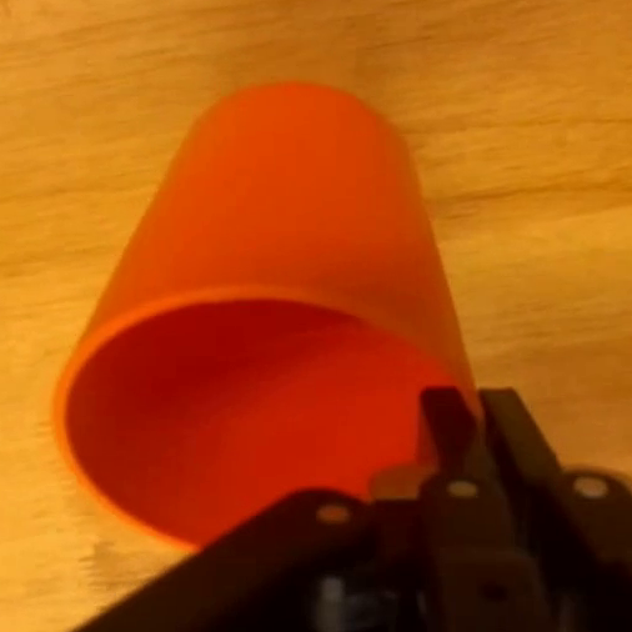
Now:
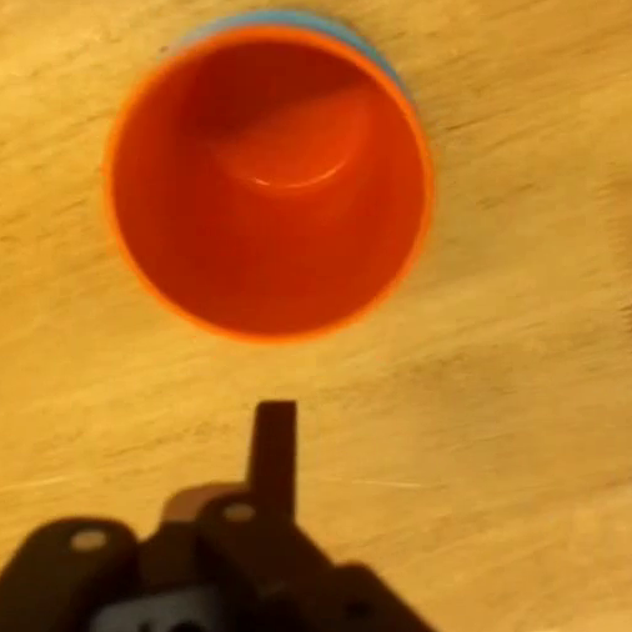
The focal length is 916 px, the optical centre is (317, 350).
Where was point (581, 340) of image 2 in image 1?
[37, 587]
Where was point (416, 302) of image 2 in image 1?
out of view
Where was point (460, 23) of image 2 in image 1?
out of view
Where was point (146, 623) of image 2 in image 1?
on the gripper
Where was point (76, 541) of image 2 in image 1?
on the gripper
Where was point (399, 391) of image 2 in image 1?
out of view
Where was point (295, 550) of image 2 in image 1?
on the gripper
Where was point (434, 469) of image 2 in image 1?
out of view
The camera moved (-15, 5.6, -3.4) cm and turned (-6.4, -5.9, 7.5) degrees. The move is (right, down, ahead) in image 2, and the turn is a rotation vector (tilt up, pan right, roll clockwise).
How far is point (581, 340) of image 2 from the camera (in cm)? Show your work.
Same point in image 1: (37, 587)
Lens distortion: small
Without the rotation = (37, 587) rotated by (6.4, 5.9, -7.5) degrees = (167, 503)
Shift in x = 167 - 581 = -414 px
Pixels from centre = 167 - 317 = -150 px
Depth = (focal length * move right - pixels from centre * move ahead) / shift = (916 * (-15) - (-150) * (-3.4)) / (-414) = (-13740 - 510) / (-414) = -14250 / (-414) = 34.4 cm
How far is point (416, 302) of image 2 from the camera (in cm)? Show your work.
Same point in image 1: out of view, so can't triangulate
Estimated depth: about 34.1 cm
